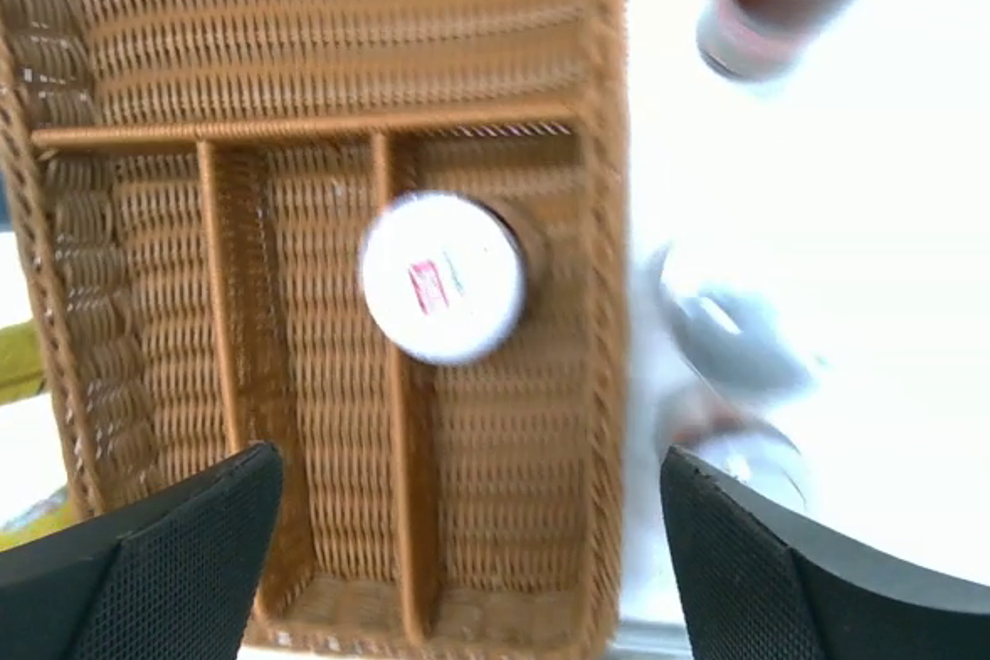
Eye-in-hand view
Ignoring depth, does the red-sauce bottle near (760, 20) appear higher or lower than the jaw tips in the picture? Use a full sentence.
In the picture, the red-sauce bottle near (760, 20) appears higher than the jaw tips.
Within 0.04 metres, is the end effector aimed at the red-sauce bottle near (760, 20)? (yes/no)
No.
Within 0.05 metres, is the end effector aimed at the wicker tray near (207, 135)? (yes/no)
No.
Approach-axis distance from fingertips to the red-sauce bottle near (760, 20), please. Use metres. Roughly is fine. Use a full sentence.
Projected onto the approach axis, the distance from the fingertips to the red-sauce bottle near (760, 20) comes to 0.16 metres.
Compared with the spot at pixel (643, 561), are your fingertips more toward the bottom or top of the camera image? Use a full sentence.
The fingertips are nearer the top of the camera image than the spot at pixel (643, 561).
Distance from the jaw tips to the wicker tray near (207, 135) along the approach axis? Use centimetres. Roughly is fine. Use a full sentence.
Depth-wise, along the approach, the wicker tray near (207, 135) lies in front of the fingers by 19 centimetres.
